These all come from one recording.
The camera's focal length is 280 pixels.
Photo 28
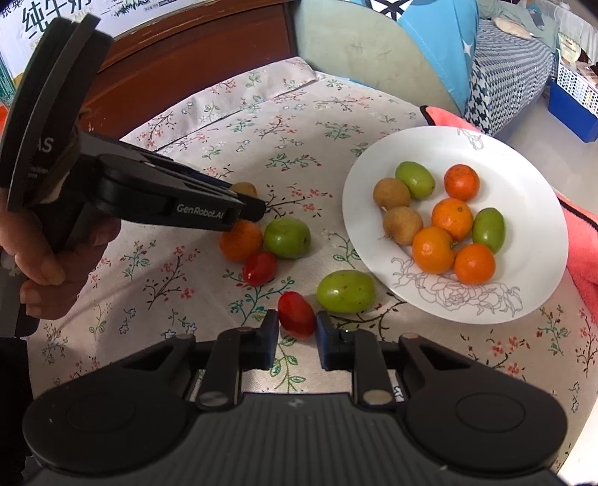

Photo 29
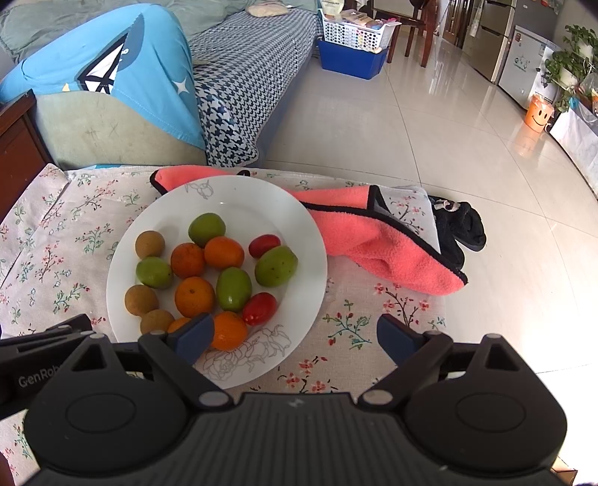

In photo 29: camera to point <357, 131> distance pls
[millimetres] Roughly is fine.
about 984 millimetres
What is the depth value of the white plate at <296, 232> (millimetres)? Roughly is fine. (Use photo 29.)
about 241 millimetres
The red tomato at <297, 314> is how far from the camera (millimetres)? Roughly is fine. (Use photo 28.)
about 138 millimetres
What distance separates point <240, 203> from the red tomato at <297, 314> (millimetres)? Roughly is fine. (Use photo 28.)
about 69 millimetres
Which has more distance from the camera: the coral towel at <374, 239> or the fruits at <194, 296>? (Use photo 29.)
the coral towel
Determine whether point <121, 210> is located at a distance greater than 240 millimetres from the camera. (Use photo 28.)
no
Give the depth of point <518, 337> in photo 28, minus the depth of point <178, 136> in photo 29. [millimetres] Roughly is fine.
-182 millimetres
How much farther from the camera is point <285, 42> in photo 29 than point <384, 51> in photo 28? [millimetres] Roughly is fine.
467 millimetres
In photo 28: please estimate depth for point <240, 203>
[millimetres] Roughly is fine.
about 153 millimetres
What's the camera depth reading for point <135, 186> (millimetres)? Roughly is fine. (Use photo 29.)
about 328 millimetres
